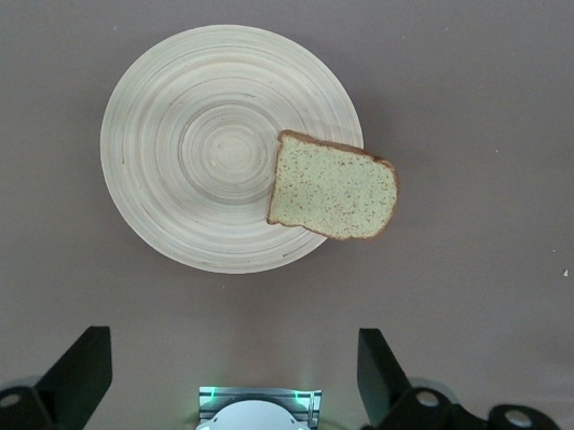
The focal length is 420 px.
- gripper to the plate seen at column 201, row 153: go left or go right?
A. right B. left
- B
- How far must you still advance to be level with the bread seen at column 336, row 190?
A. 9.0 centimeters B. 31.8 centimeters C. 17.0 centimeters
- B
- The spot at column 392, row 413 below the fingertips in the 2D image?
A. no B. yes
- B
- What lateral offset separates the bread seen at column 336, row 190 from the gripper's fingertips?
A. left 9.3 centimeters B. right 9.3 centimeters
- B
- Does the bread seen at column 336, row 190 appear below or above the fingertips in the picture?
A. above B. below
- A
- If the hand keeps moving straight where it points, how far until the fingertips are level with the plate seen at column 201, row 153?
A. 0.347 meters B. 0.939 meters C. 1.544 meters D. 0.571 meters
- A
